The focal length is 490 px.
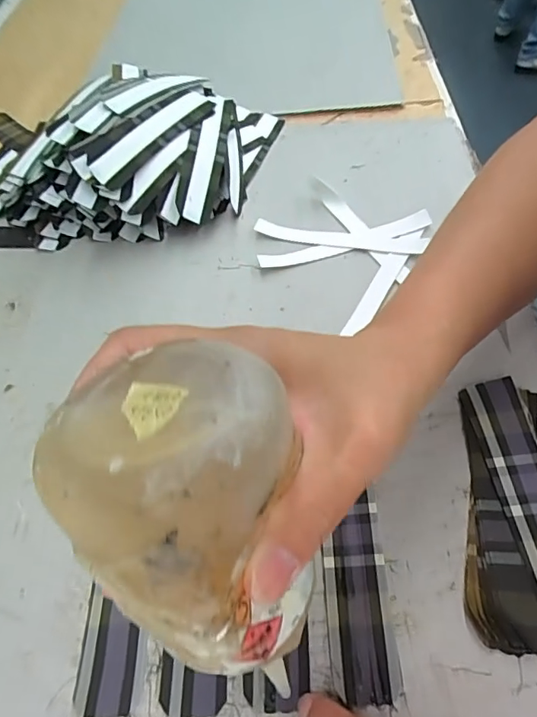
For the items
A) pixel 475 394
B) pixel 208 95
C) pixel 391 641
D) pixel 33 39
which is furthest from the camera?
pixel 33 39

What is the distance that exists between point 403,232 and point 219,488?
0.337m

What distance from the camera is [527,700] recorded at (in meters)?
0.208

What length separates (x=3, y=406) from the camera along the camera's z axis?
13.01 inches

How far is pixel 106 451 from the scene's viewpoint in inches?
4.65

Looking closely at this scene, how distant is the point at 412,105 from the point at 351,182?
5.30 inches

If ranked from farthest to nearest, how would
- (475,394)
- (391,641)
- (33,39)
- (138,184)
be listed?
(33,39) > (138,184) > (475,394) > (391,641)

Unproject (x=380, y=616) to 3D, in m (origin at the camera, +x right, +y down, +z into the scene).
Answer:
(0.055, 0.127, 0.235)

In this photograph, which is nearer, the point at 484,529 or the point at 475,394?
the point at 484,529

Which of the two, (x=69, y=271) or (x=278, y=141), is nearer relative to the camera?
(x=69, y=271)

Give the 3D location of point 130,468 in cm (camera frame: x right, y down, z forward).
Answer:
(-3.0, 2.4, 10.7)

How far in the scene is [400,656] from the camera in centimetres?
22.4

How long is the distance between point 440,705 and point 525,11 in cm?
251.0

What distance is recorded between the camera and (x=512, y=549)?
0.794 ft

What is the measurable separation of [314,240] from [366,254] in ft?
0.146

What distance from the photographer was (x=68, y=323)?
0.375 m

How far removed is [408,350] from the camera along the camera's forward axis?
0.200m

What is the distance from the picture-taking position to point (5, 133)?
0.539 meters

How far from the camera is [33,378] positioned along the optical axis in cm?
34.1

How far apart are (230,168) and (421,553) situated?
348 millimetres

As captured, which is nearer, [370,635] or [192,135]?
[370,635]

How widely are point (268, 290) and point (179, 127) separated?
0.524 feet

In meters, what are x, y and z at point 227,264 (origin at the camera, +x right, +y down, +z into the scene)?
(-0.032, -0.074, 0.397)
